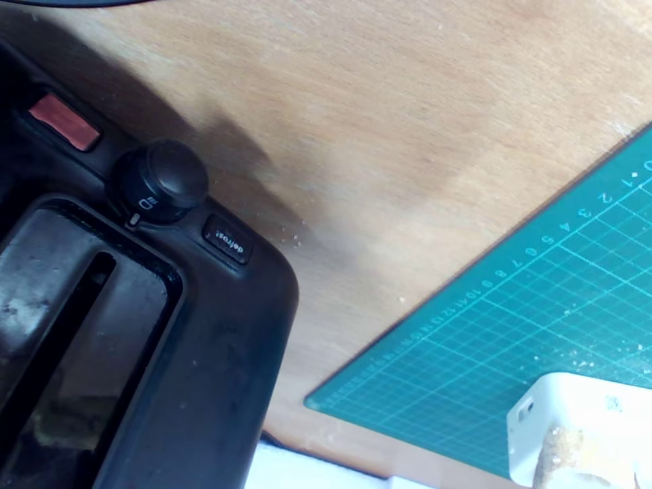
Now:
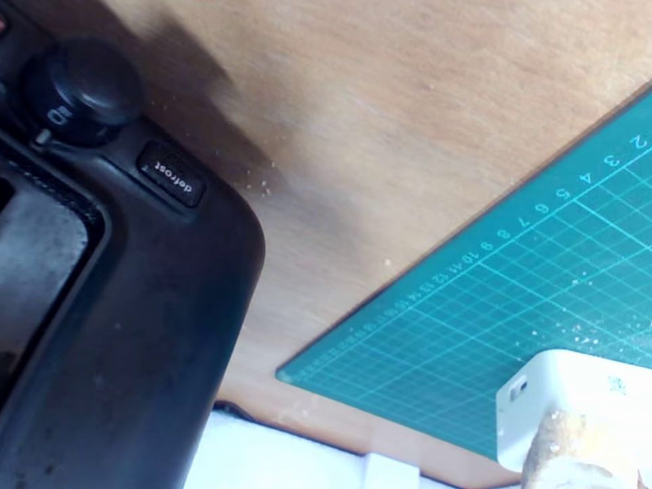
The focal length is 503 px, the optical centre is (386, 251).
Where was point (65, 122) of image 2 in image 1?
[151, 207]
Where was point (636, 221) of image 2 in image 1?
[612, 260]
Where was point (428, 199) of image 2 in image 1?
[435, 246]
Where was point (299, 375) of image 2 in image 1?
[325, 402]
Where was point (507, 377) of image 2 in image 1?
[515, 399]
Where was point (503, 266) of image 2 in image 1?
[503, 300]
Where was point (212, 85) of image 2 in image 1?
[255, 164]
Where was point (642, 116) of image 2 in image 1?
[605, 178]
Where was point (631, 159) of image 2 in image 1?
[601, 211]
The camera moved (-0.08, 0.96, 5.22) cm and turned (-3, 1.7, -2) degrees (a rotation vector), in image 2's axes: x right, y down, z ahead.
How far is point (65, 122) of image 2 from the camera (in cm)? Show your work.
Same point in image 1: (151, 207)
Lens distortion: small
With the camera's turn undone = (151, 207) rotated by (3, -1.7, 2) degrees = (133, 171)
Parallax in x = 133 - 65 = 68 px
Pixels from centre = 133 - 386 = -253 px
Depth = (focal length × move right - pixels from centre × move ahead) / parallax = (503 × (-0.08) - (-253) × 5.22) / 68 = (-40.24 - (-1320.66)) / 68 = 1280.42 / 68 = 18.8 cm
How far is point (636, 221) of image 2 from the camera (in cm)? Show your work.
Same point in image 1: (612, 260)
Lens distortion: small
With the camera's turn undone = (612, 260) rotated by (3, -1.7, 2) degrees = (594, 241)
Parallax in x = 594 - 636 = -42 px
Pixels from centre = 594 - 386 = 208 px
Depth = (focal length × move right - pixels from centre × move ahead) / parallax = (503 × (-0.08) - 208 × 5.22) / (-42) = (-40.24 - 1085.76) / (-42) = -1126 / (-42) = 26.8 cm
